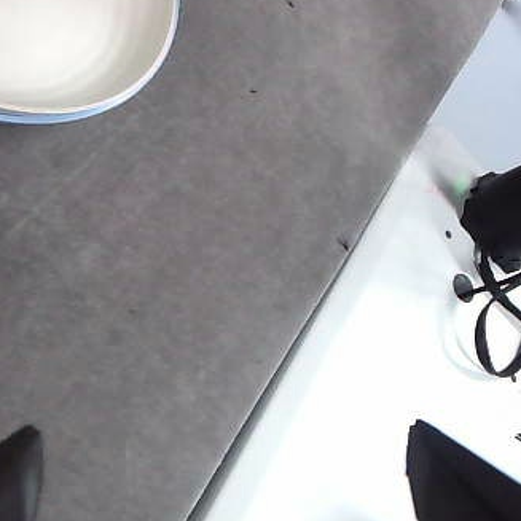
<question>How far does the hand need to go straight ahead to be even with the white plate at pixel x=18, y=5? (Unit: centimeters) Roughly is fine. Just the number.</question>
<answer>27</answer>
<question>Operator question: is the white plate to the gripper's left in this view? (Y/N)</question>
<answer>Y.</answer>
<question>Need the vertical delta between the gripper's pointing axis and the white plate in gripper coordinates. (Unit: centimeters) Roughly is fine. Just the number. Positive means up.</question>
<answer>7</answer>
